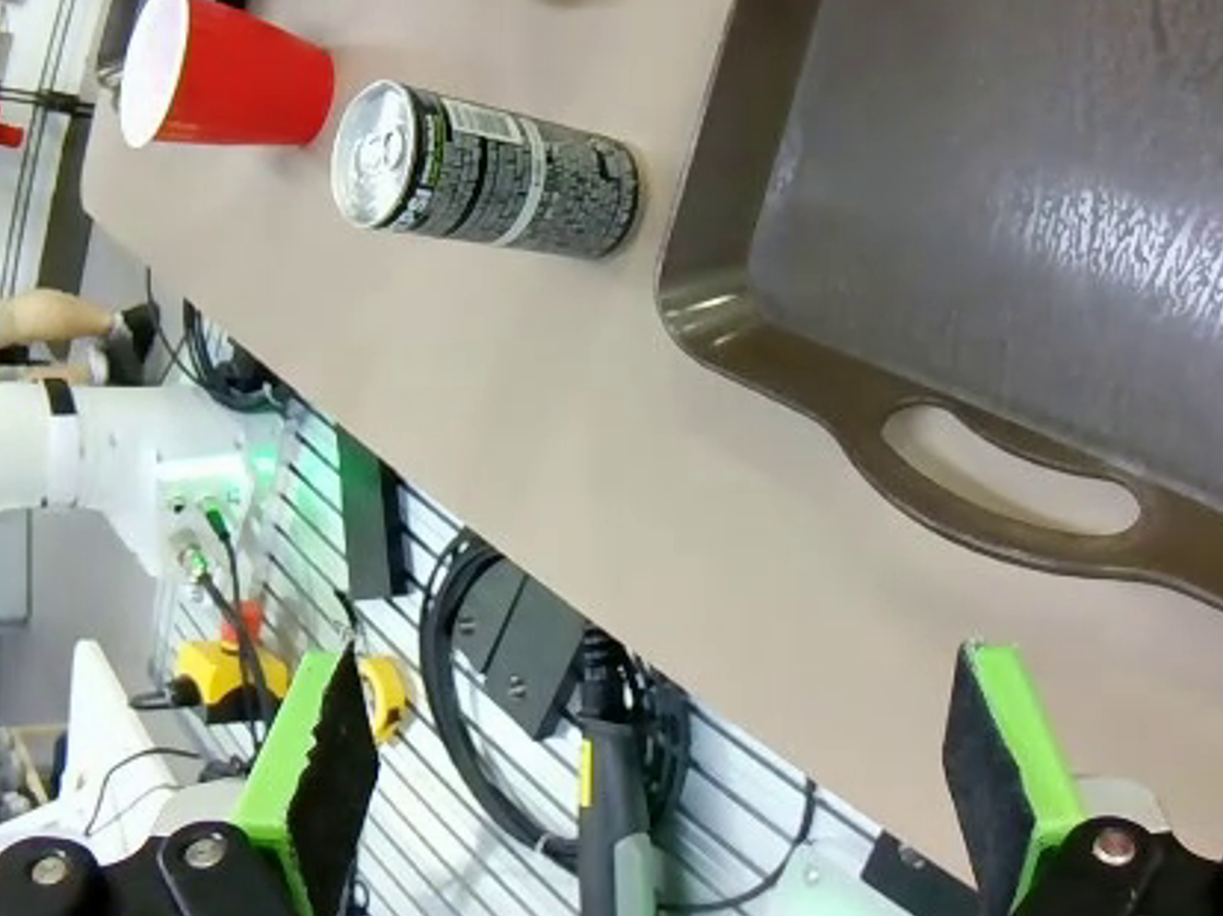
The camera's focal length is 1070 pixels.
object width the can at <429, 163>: 4.8 cm
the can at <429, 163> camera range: 35.1 cm
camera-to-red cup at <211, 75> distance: 54.5 cm
